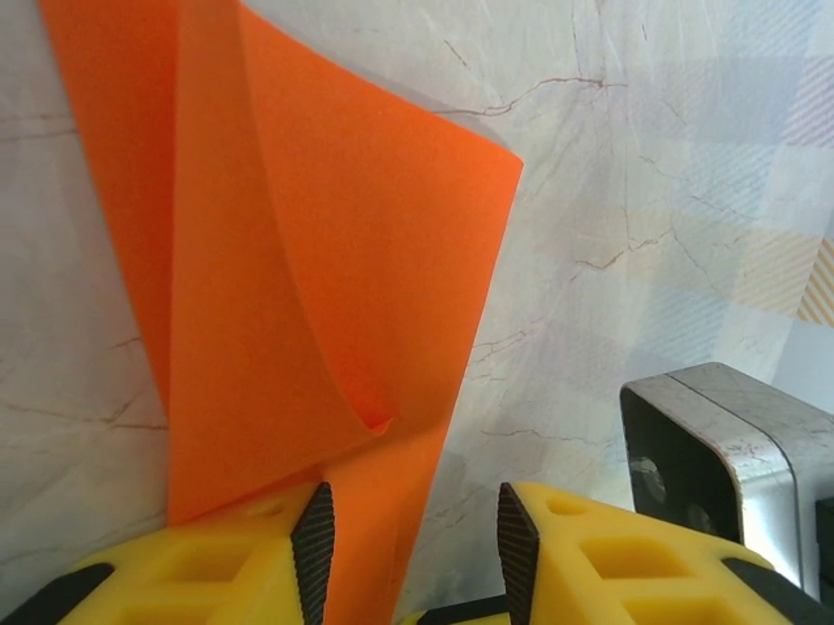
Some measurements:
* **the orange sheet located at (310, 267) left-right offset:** 15 millimeters to the left
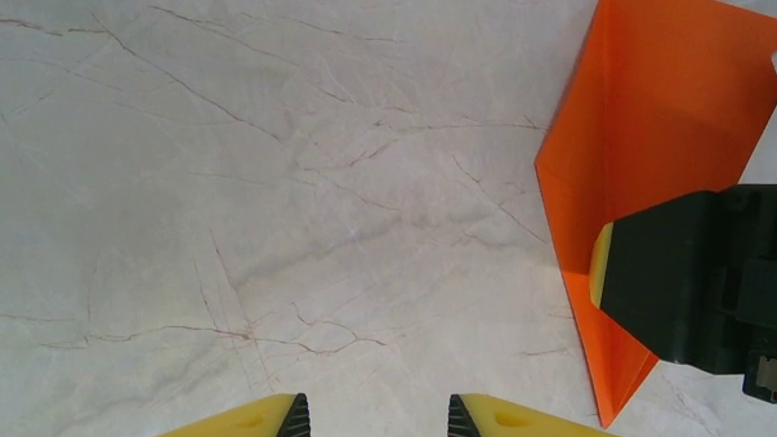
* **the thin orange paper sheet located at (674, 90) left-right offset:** 131 millimeters to the right
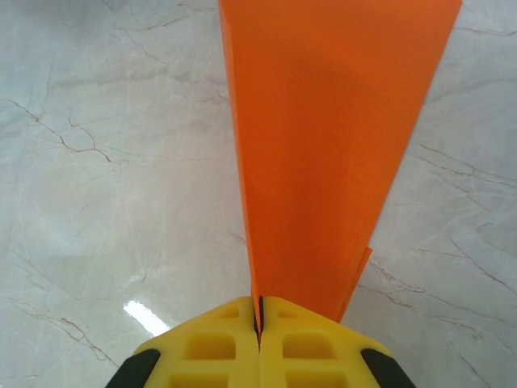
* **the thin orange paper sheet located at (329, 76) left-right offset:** 27 millimeters to the right
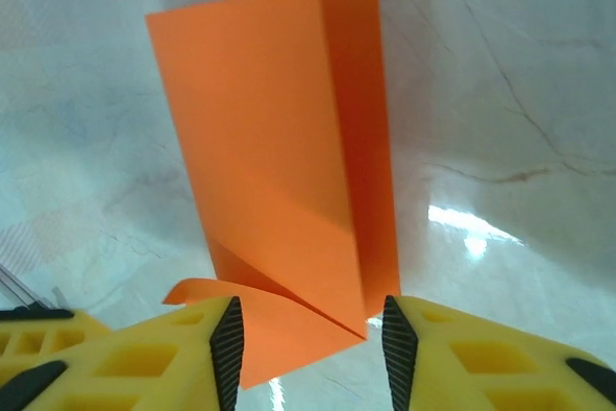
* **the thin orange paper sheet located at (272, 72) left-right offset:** 11 millimeters to the left
